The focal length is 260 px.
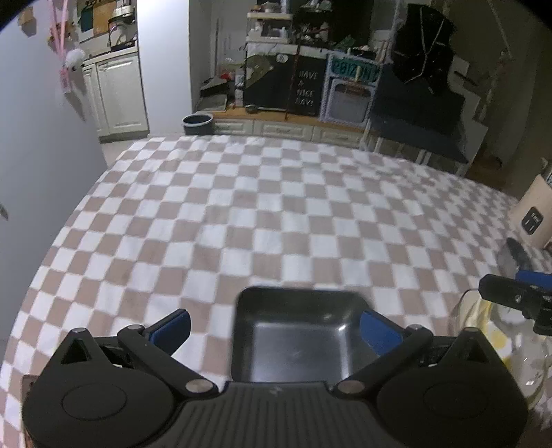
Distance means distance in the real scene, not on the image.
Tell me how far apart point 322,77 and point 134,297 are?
6.375 feet

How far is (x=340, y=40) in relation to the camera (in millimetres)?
1468

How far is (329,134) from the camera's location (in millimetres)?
1900

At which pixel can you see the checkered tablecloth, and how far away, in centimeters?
(276, 214), 37.5 centimeters

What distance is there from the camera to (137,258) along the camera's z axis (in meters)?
0.303

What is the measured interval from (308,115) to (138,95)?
56.50 inches

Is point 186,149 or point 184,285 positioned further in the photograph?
point 186,149

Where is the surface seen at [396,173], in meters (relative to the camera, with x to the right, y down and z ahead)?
(0.256, -0.165, 0.488)

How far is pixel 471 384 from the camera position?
0.158ft

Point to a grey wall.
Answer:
[41,193]

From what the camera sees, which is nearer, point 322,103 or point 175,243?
point 175,243

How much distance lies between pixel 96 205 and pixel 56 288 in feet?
0.538

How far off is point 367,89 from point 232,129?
1.107m

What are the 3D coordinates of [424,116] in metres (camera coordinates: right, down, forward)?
(1.159, -1.053, 1.561)

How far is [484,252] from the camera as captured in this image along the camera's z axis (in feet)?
1.218

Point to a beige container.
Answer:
(533, 217)

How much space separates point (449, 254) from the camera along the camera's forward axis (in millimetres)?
358

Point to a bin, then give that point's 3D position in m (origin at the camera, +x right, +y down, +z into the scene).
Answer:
(197,124), at (-0.565, -0.922, 1.650)

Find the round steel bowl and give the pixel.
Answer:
[514,255]

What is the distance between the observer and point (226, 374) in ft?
0.743

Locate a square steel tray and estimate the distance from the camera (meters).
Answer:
(300,331), 0.268 meters

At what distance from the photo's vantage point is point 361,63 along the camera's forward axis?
55.61 inches
